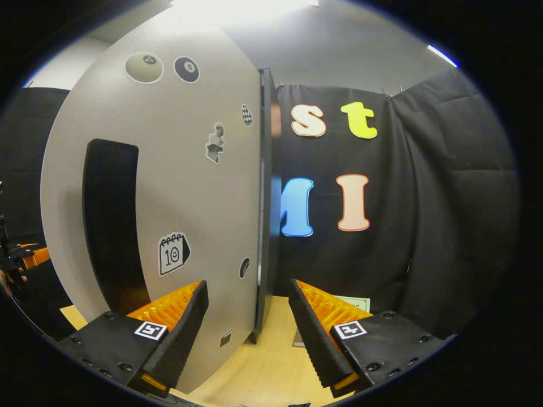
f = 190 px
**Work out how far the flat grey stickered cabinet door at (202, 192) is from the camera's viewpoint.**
19.1 centimeters

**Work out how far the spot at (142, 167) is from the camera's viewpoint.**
11.2 centimeters

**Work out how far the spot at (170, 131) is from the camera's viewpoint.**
13.6 centimeters

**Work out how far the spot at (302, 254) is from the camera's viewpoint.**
81.2 centimeters

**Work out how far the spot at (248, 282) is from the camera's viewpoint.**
33.6 centimeters

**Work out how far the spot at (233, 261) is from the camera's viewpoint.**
27.1 centimeters

